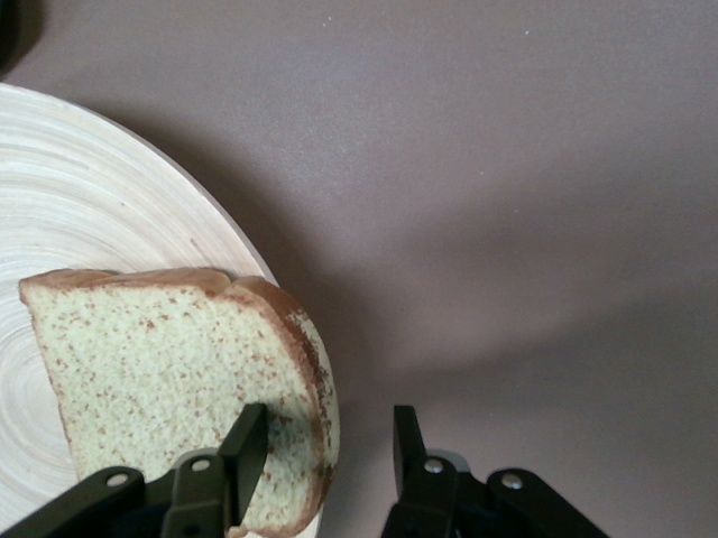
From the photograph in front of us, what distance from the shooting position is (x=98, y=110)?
0.670 feet

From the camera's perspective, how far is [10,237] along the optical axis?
20.2 cm

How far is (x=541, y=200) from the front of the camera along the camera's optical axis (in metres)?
0.177

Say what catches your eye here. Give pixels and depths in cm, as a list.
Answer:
- plate [91,191]: 18.2 cm
- bread [158,359]: 16.8 cm

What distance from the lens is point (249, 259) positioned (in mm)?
162

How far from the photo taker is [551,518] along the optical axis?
0.305ft

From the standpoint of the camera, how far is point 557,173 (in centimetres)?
17.4

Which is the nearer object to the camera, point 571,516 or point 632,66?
point 571,516

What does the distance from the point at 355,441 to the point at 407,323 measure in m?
0.065

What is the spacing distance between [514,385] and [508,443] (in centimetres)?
2.9

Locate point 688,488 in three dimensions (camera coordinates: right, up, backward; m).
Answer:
(0.142, -0.094, -0.187)

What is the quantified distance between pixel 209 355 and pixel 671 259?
18.4 cm

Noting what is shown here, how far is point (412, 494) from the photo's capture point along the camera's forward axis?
10.1cm

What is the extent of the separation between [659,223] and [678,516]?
0.130 m

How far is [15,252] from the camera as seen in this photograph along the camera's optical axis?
0.205m

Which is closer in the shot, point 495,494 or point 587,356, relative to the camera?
point 495,494

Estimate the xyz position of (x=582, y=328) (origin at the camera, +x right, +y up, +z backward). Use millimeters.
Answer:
(94, -25, -183)
